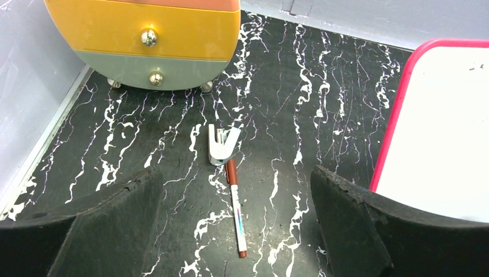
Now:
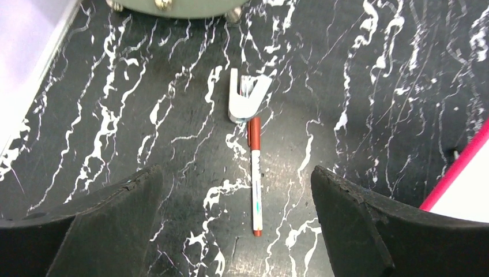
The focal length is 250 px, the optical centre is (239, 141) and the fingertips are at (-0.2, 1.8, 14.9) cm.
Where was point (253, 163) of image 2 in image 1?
[233, 196]
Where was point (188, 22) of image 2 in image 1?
[172, 94]
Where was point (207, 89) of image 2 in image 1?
[190, 141]
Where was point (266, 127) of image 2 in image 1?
[240, 167]
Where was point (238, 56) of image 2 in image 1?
[213, 116]
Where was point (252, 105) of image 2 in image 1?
[228, 150]
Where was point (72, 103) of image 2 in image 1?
[76, 160]
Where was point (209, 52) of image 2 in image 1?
[190, 114]
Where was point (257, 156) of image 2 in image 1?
[235, 190]
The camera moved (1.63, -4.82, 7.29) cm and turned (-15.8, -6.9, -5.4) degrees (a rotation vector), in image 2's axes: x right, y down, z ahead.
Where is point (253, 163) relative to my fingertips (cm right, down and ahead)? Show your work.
Match in image 1: (233, 196)
Lens distortion: small
Without the rotation = (233, 196) rotated by (15.8, 6.9, 5.4) degrees = (261, 127)
Shift in y = 127 − 163 = -36 px
Pixels from centre = 127 − 141 = -14 px
Depth = (focal length × move down − pixels from centre × move ahead) / shift = (250 × (-4.82) − (-14) × 7.29) / (-36) = (-1205 − (-102.06)) / (-36) = -1102.94 / (-36) = 30.6 cm
Right of the camera = (x − centre x) × depth / focal length = (253 − 239) × 30.6 / 250 = 1.7 cm
Down from the camera = (y − centre y) × depth / focal length = (163 − 141) × 30.6 / 250 = 2.7 cm
From the fingertips = (right, down, depth) − fingertips = (1.7, 2.7, 30.6) − (-0.2, 1.8, 14.9) = (1.9, 0.9, 15.7) cm
Between the fingers? no
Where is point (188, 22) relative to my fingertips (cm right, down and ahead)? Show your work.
Match in image 1: (172, 94)
Lens distortion: small
Without the rotation = (172, 94) rotated by (15.8, 6.9, 5.4) degrees = (207, 14)
Shift in x = 207 − 188 = 19 px
Pixels from centre = 207 − 239 = -32 px
Depth = (focal length × move right − pixels from centre × move ahead) / shift = (250 × 1.63 − (-32) × 7.29) / 19 = (407.5 − (-233.28)) / 19 = 640.78 / 19 = 33.7 cm
Right of the camera = (x − centre x) × depth / focal length = (188 − 239) × 33.7 / 250 = -6.9 cm
Down from the camera = (y − centre y) × depth / focal length = (22 − 141) × 33.7 / 250 = -16.0 cm
From the fingertips = (right, down, depth) − fingertips = (-6.9, -16.0, 33.7) − (-0.2, 1.8, 14.9) = (-6.7, -17.8, 18.8) cm
Between the fingers? no
